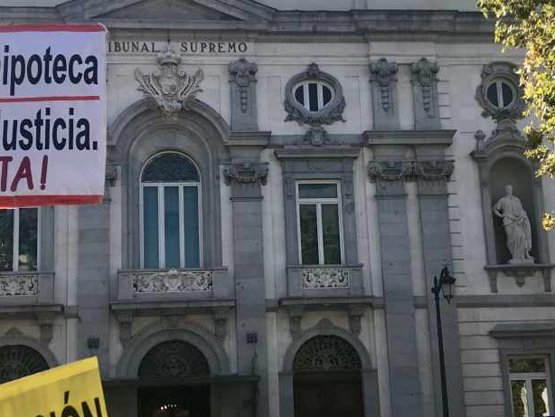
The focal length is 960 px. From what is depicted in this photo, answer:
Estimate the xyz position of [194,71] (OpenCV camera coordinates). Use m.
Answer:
(-2.10, -3.47, 24.35)

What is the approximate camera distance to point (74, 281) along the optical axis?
74.5 feet

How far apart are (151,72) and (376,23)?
6001mm

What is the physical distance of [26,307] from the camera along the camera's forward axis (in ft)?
72.5

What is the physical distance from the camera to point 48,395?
4327 mm

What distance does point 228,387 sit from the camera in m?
22.6

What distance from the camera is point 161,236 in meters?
23.7

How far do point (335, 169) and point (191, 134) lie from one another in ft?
12.3

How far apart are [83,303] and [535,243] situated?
11.6 meters

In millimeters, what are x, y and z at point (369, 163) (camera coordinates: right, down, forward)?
(2337, -1153, 24390)

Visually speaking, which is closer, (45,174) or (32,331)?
(45,174)

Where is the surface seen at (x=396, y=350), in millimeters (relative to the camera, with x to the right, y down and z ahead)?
(2876, 3430, 23212)

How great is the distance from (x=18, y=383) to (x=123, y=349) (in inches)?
736

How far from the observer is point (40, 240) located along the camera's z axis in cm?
2300

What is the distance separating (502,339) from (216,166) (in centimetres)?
832

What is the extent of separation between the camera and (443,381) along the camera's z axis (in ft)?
74.8

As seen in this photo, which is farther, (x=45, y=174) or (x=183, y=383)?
(x=183, y=383)

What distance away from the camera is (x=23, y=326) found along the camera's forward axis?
882 inches

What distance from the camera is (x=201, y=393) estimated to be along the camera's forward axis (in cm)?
2299

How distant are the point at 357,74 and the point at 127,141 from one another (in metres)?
6.21
